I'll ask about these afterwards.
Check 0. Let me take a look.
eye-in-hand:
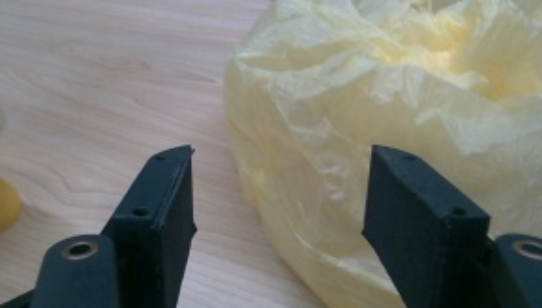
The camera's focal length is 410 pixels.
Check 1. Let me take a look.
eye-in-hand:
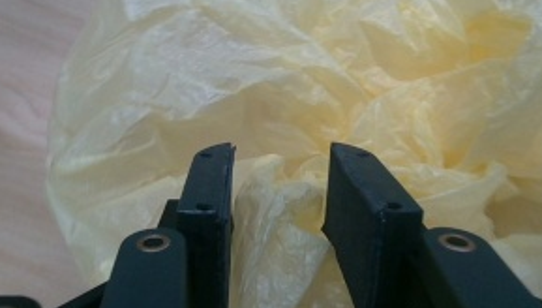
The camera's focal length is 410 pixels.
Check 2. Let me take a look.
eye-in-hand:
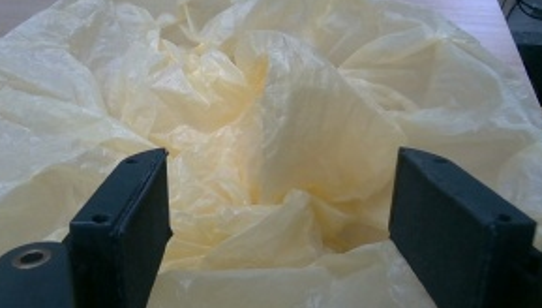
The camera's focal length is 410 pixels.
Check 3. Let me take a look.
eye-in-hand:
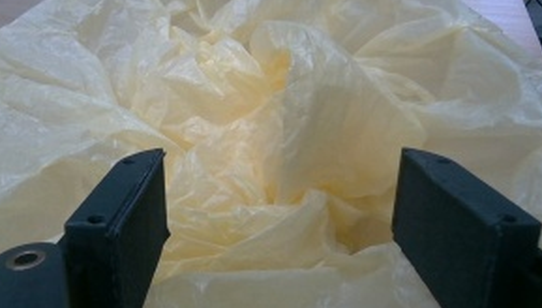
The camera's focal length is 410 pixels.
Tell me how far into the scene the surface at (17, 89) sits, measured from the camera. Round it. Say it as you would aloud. eighteen centimetres
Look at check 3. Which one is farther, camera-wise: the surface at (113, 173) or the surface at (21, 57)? the surface at (21, 57)
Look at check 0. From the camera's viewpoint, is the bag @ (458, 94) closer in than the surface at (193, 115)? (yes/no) yes
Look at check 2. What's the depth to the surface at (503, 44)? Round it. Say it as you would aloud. thirty-three centimetres
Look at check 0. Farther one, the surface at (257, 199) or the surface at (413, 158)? the surface at (257, 199)
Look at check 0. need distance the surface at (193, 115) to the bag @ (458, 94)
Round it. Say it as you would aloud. twenty-two centimetres
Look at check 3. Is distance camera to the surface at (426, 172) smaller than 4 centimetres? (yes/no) no
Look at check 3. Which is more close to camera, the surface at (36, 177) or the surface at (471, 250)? the surface at (471, 250)
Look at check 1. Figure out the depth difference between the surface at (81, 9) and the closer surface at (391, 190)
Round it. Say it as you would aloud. twenty centimetres
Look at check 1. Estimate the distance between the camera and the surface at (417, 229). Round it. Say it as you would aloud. eight centimetres
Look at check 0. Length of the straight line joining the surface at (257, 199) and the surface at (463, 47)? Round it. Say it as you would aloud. fourteen centimetres
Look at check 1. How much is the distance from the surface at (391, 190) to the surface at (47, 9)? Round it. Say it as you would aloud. thirty centimetres
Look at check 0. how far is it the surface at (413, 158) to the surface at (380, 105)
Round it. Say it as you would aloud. nine centimetres
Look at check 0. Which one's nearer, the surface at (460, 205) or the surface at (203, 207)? the surface at (460, 205)
